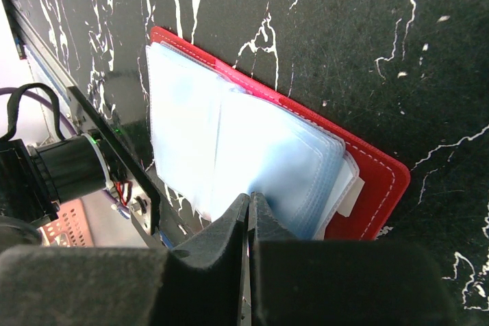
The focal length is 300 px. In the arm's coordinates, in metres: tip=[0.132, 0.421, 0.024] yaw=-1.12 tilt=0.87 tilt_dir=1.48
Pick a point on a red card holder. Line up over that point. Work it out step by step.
Red card holder: at (385, 175)
Spot straight below the gripper: (262, 192)
Error right in the image ≈ 0.062 m
Error up in the image ≈ 0.036 m
Image right, in the arm's axes = (cos(yaw), sin(yaw)) = (cos(-1.12), sin(-1.12)) = (0.436, -0.900)
Image up, in the arm's axes = (-sin(yaw), cos(yaw)) = (0.900, 0.436)
Move = error right × image right + error up × image up = 0.062 × (0.436, -0.900) + 0.036 × (0.900, 0.436) = (0.059, -0.040) m
Goal = tip + move = (0.132, 0.421) + (0.059, -0.040) = (0.191, 0.381) m
Distance to move = √(0.059² + (-0.040)²) = 0.071 m
Already lined up (within 0.02 m)? 0.071 ≥ 0.02, so no
